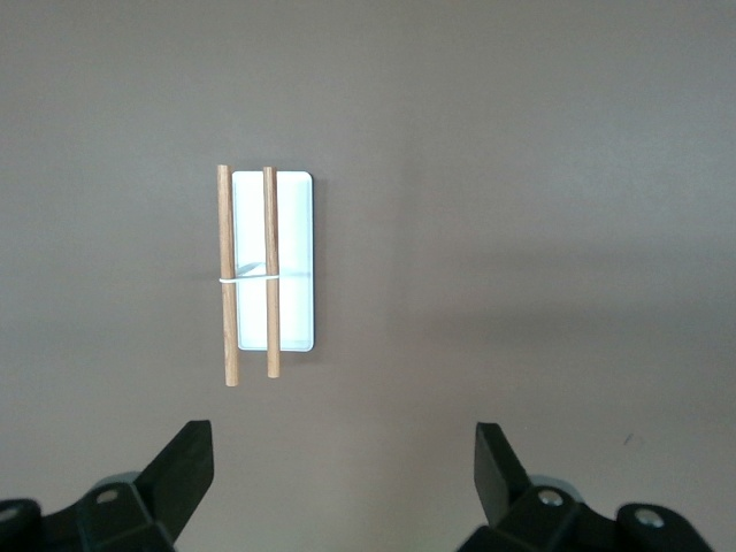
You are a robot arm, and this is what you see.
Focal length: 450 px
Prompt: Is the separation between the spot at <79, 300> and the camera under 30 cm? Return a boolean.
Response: false

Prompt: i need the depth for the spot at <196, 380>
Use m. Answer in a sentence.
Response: The spot at <196, 380> has a depth from the camera of 0.635 m.

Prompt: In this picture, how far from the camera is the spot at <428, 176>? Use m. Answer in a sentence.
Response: The z-distance from the camera to the spot at <428, 176> is 0.582 m.

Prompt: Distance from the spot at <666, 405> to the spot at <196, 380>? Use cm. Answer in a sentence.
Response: The spot at <196, 380> and the spot at <666, 405> are 66.6 cm apart.

